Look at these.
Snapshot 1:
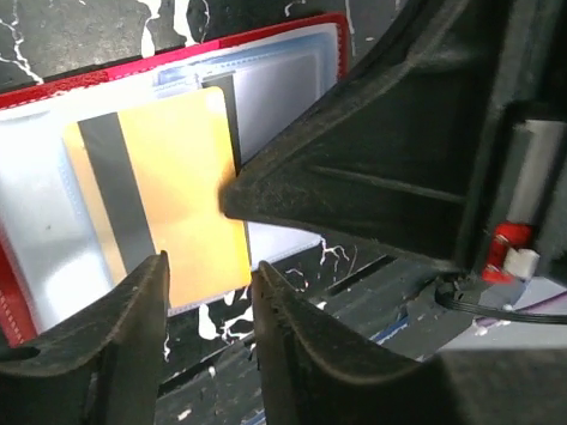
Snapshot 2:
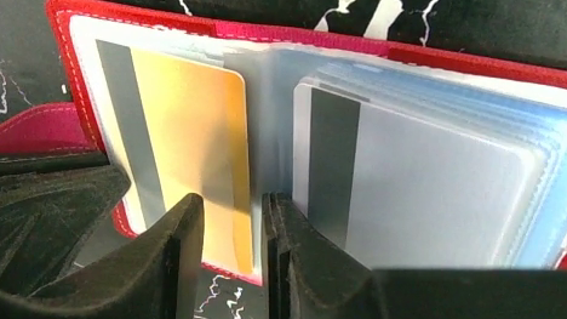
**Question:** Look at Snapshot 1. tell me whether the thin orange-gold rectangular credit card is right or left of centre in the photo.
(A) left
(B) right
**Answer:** A

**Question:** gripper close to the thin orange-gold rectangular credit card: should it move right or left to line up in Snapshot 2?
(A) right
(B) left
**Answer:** B

